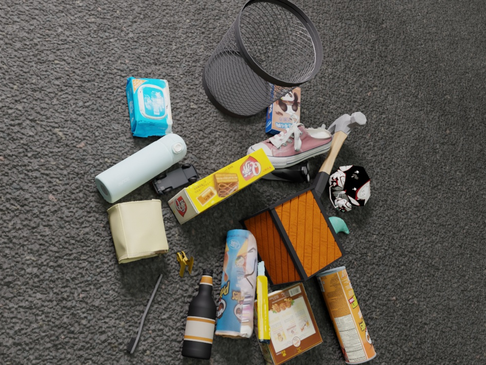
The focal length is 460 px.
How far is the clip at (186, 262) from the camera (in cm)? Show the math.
Opposite edges: (179, 252), (182, 277)
Actual size parallel to the image plane: about 5.5 cm
Apparent size = sqrt((182 - 179)^2 + (277 - 252)^2) = 25 px
Distance from the camera = focal length * actual size / apparent size = 460 * 5.5 / 25 = 101.2 cm
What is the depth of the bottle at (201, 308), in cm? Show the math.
Opposite edges: (208, 269), (195, 358)
Actual size parallel to the image plane: about 18.7 cm
Apparent size = sqrt((208 - 195)^2 + (358 - 269)^2) = 90 px
Distance from the camera = focal length * actual size / apparent size = 460 * 18.7 / 90 = 95.6 cm
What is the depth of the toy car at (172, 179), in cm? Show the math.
Opposite edges: (153, 188), (196, 169)
Actual size parallel to the image plane: about 10.5 cm
Apparent size = sqrt((196 - 153)^2 + (188 - 169)^2) = 47 px
Distance from the camera = focal length * actual size / apparent size = 460 * 10.5 / 47 = 102.8 cm
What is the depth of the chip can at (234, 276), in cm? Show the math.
Opposite edges: (241, 229), (234, 338)
Actual size parallel to the image plane: about 23.8 cm
Apparent size = sqrt((241 - 234)^2 + (338 - 229)^2) = 109 px
Distance from the camera = focal length * actual size / apparent size = 460 * 23.8 / 109 = 100.4 cm
